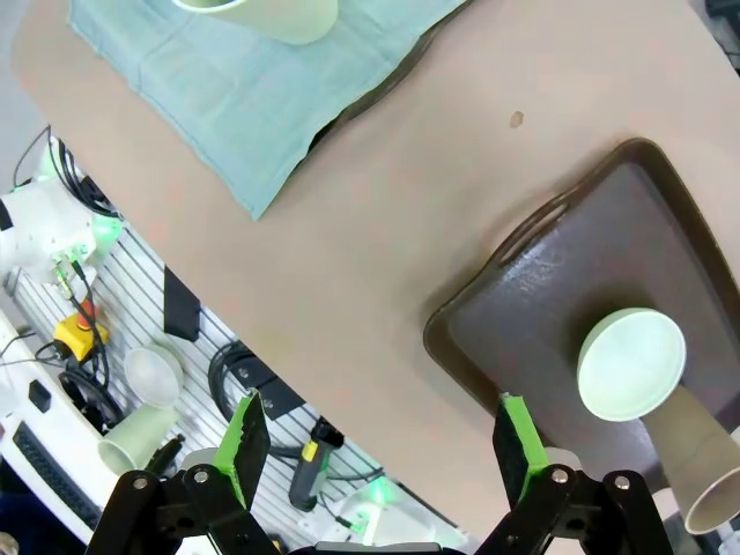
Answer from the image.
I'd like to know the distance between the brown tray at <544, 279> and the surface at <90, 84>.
53.6 cm
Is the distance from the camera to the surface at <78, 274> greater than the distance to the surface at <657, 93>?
yes
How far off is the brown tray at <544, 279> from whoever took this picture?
36.9 cm
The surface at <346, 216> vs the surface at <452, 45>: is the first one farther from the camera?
yes
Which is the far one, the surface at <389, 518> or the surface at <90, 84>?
the surface at <389, 518>
